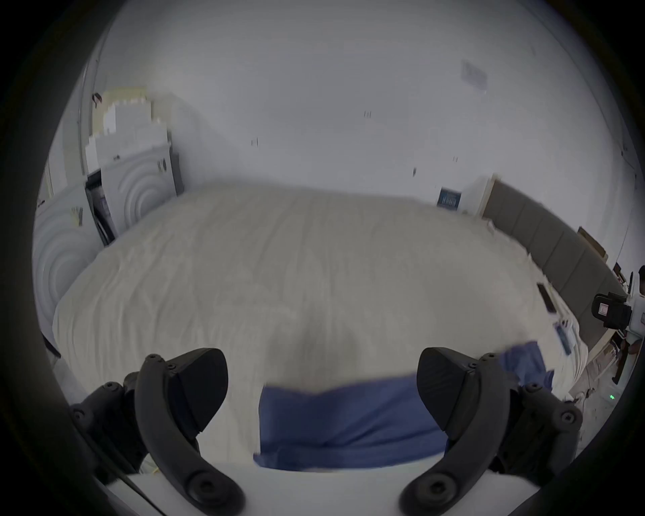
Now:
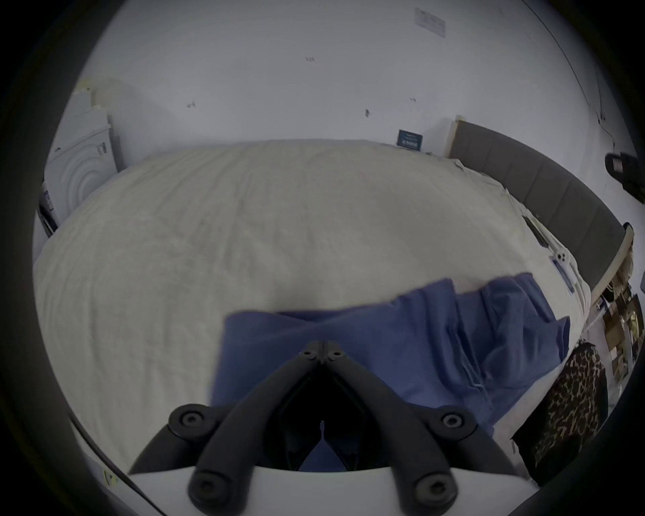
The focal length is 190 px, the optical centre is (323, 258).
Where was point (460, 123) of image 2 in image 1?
[495, 182]
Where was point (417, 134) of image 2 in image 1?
[457, 193]
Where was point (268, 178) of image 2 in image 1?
[345, 254]
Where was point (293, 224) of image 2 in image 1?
[372, 307]
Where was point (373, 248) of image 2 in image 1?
[420, 328]
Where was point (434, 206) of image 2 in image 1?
[463, 286]
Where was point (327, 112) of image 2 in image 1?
[379, 169]
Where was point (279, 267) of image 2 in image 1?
[368, 339]
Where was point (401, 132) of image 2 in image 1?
[442, 191]
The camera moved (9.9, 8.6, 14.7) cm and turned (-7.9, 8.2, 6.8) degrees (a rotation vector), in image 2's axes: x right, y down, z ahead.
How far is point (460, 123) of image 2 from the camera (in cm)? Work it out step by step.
In image 1: (495, 182)
Lens distortion: too large to triangulate
Depth ~ 78.1 cm
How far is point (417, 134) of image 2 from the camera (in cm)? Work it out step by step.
In image 1: (457, 193)
Lens distortion: too large to triangulate
Depth ~ 94.1 cm
